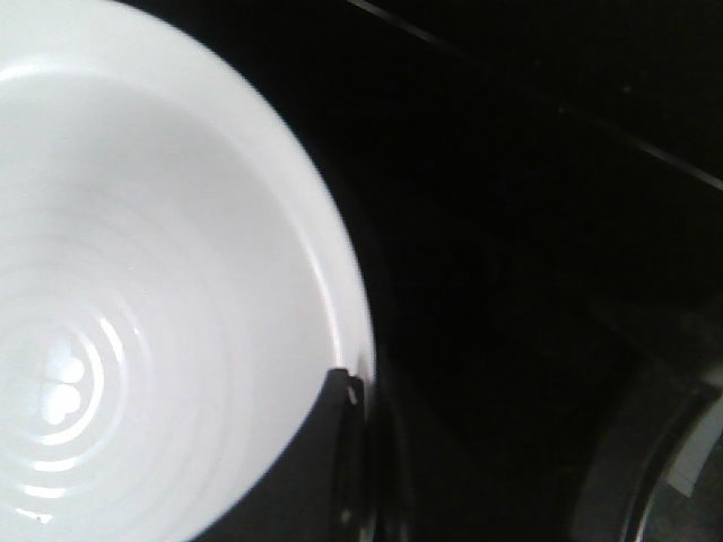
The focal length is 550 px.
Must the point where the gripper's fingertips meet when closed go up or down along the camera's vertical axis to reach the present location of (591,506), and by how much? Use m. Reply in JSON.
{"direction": "down", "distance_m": 0.023}

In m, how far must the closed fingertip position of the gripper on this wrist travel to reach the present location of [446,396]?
0.03

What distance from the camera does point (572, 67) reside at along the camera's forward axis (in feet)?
0.45

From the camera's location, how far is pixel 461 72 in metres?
0.14

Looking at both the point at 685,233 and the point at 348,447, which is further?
the point at 685,233

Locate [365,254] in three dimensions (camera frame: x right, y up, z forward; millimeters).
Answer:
(2, 1, 143)

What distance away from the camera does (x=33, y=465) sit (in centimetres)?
13.6

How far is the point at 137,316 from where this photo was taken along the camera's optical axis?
5.25 inches

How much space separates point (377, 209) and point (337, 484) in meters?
0.08

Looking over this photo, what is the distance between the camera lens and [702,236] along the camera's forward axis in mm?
132

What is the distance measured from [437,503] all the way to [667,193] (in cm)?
10.3

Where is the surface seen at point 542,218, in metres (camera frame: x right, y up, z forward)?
(0.046, 0.010, 0.138)

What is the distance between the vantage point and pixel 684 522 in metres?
0.12

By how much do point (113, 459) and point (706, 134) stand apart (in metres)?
0.16

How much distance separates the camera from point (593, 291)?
13.5 centimetres

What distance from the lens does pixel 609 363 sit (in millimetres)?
132

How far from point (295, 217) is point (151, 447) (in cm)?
6.5

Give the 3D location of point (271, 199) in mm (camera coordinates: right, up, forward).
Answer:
(-19, 13, 124)

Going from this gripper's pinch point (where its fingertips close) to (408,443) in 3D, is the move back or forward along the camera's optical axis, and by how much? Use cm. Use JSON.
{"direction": "back", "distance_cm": 3.4}

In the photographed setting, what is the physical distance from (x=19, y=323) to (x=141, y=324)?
0.03 metres

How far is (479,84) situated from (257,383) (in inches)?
3.59

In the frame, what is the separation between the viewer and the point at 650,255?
13.4cm

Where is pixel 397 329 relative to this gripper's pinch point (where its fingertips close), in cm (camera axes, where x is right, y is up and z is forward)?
(0.7, 1.4, 2.4)

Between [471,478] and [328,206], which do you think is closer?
[471,478]
